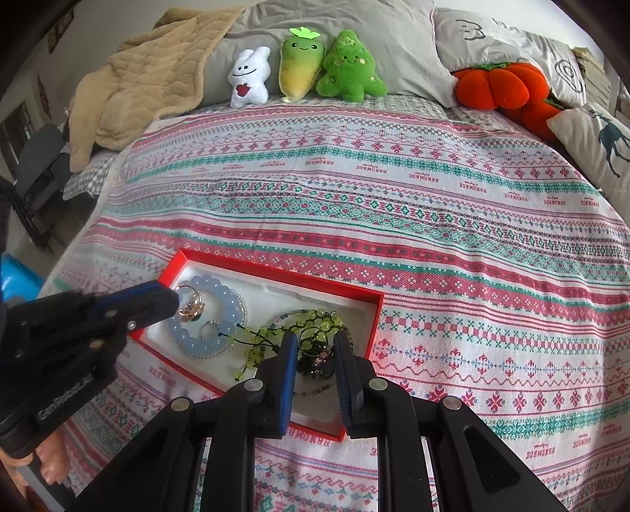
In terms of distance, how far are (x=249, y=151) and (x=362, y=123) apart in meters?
0.189

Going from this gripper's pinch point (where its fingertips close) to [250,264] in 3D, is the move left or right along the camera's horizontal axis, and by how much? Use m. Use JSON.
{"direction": "left", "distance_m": 0.049}

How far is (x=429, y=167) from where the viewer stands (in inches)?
11.16

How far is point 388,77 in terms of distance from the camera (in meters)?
0.450

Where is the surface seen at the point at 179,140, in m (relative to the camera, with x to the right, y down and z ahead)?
(-0.297, -0.297, 0.406)

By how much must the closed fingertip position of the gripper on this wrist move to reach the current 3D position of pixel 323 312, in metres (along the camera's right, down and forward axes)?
(0.004, -0.012, 0.032)

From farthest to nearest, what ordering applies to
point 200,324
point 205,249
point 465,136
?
point 465,136 → point 205,249 → point 200,324

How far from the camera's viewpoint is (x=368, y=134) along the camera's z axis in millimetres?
316

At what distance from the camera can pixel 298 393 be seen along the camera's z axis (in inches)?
5.31

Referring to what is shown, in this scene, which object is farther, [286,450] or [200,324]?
[200,324]

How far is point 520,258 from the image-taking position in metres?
0.204

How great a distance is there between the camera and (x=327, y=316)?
0.158 m

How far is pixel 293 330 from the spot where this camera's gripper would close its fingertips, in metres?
0.032

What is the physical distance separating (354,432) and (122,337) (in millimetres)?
112

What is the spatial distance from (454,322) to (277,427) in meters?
0.167

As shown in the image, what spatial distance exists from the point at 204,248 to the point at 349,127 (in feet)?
0.913

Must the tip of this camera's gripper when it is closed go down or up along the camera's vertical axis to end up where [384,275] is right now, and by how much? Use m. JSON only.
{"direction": "up", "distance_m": 0.038}

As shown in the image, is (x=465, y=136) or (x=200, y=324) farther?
(x=465, y=136)

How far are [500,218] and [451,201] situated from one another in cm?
7.1

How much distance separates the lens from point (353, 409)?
0.072 m

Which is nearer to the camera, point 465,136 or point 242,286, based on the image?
point 242,286

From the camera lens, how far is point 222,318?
17.2cm

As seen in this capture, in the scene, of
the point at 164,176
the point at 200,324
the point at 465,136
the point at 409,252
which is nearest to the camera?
the point at 200,324

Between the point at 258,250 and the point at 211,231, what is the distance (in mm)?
73

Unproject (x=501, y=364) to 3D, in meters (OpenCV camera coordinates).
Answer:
(0.158, 0.074, 0.152)

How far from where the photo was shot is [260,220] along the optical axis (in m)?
0.263

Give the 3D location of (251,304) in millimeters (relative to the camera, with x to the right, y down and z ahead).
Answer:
(-49, 21, 177)
